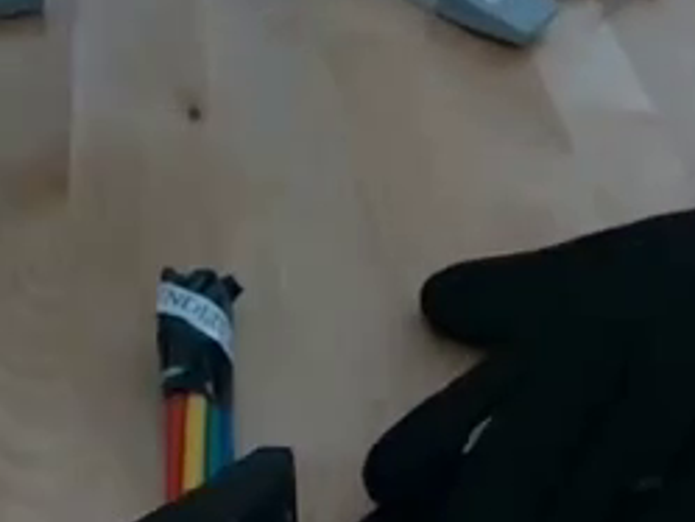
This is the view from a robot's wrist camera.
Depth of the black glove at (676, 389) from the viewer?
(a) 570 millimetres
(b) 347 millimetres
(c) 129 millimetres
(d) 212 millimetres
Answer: (d)
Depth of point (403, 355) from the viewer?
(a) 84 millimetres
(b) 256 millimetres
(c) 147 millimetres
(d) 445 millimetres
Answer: (b)
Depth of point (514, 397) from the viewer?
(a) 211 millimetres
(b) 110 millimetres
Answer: (a)
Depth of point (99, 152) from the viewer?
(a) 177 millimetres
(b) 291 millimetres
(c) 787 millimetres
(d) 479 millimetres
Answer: (b)
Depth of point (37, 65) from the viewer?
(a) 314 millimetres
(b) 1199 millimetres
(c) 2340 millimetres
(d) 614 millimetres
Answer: (a)
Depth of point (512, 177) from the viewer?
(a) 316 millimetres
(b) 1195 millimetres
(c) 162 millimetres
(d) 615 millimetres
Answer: (a)
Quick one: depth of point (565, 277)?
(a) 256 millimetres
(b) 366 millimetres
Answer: (a)
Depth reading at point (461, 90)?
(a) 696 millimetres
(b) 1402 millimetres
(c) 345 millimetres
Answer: (c)
